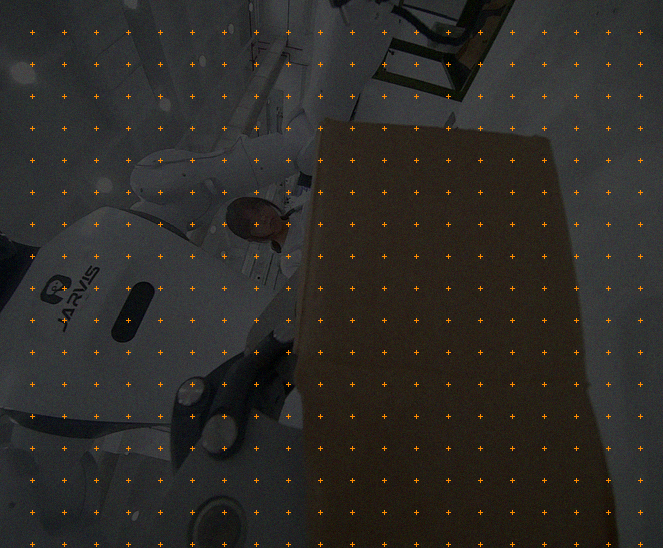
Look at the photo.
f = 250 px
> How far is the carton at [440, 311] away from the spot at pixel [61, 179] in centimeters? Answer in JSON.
{"value_cm": 455.3}
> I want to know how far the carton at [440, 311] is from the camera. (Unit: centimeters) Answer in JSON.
{"value_cm": 6.0}
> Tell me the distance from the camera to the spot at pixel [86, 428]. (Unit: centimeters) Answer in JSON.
{"value_cm": 26.1}
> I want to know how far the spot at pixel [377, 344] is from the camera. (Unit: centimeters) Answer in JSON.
{"value_cm": 5.7}
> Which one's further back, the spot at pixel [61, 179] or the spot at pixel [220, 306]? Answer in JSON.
{"value": "spot at pixel [61, 179]"}
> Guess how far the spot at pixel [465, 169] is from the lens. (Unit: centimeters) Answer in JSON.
{"value_cm": 7.3}
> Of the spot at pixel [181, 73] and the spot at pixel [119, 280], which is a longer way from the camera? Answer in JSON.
{"value": "spot at pixel [181, 73]"}
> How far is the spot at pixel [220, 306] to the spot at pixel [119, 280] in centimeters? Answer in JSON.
{"value_cm": 11.7}
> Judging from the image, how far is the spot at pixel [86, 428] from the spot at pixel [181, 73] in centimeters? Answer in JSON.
{"value_cm": 553.0}
